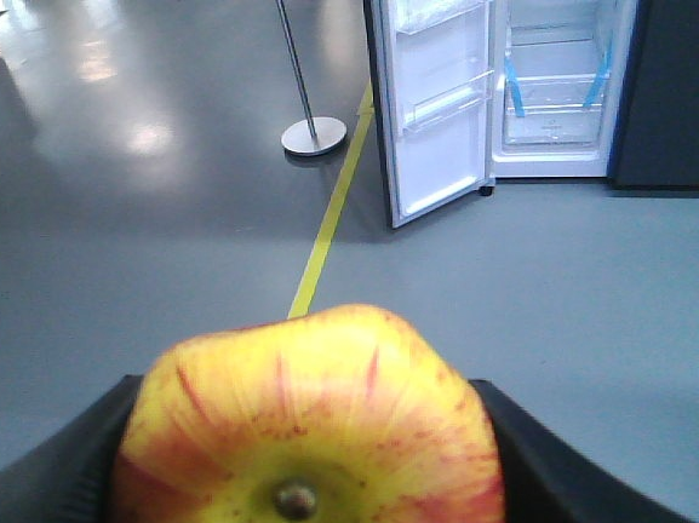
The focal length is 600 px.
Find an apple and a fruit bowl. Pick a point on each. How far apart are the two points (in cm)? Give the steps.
Apple: at (307, 448), depth ≈ 9.1 cm
Fruit bowl: at (38, 521), depth ≈ 7.2 cm
Gap in the image plane ≈ 3.2 cm
Depth gap = 9.1 - 7.2 = 1.9 cm
Total distance = √(gap in the image plane² + depth gap²) = √(3.2² + 1.9²) = 3.7 cm
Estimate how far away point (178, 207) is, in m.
2.310
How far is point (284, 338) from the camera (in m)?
0.095
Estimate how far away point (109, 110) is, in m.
3.093
